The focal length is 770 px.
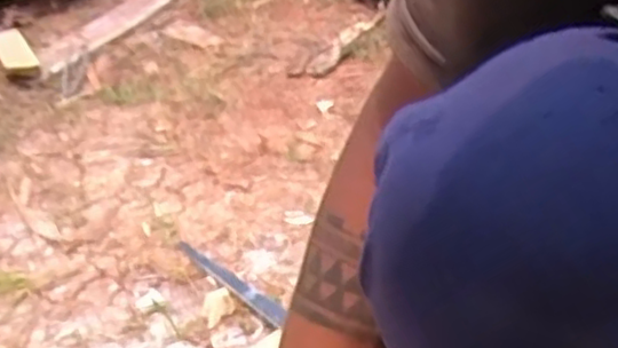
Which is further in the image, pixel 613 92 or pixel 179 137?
pixel 179 137

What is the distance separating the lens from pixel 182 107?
1313mm

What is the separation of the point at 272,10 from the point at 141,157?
525mm

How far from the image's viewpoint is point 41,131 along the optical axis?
127.6cm

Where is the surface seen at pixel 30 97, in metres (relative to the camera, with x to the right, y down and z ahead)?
(-0.508, -0.139, 1.382)

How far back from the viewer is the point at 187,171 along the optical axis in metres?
1.141

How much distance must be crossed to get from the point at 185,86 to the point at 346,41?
30.6 cm

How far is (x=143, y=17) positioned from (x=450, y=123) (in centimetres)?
145.6

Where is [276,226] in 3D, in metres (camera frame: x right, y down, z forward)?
(-0.044, 0.070, 1.029)

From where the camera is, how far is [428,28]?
348mm

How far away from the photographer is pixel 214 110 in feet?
4.284

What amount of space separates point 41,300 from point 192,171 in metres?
0.308

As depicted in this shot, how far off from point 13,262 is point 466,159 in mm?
910

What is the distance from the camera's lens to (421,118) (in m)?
0.236

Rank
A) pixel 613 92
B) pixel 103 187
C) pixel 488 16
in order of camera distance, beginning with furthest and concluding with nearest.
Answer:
pixel 103 187 > pixel 488 16 > pixel 613 92

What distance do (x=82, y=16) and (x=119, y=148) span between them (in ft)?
1.721

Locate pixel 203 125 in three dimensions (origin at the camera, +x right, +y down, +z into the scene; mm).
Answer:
(-175, -80, 1267)

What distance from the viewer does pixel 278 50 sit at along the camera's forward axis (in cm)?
145.5

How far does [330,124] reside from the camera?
1210 mm

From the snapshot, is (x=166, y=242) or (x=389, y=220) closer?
(x=389, y=220)

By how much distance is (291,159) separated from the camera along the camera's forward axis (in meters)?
1.150

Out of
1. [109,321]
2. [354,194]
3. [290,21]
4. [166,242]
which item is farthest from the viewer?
[290,21]
